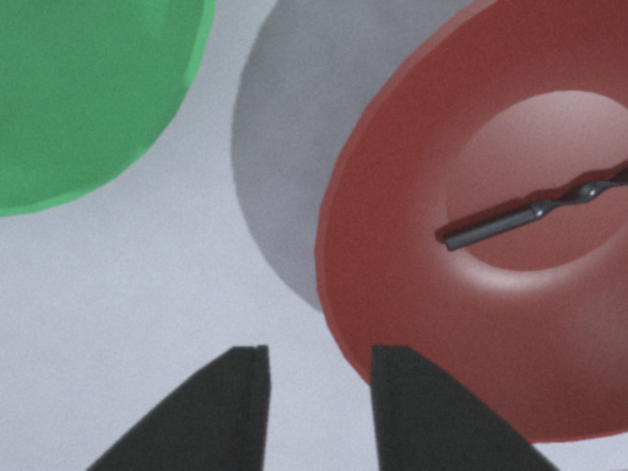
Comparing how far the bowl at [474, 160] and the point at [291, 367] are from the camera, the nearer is the bowl at [474, 160].
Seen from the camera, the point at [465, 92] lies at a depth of 18.0cm.
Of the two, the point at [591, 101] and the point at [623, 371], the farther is the point at [623, 371].
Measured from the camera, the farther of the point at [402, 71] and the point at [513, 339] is the point at [513, 339].
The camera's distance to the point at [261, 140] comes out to 19.9cm.
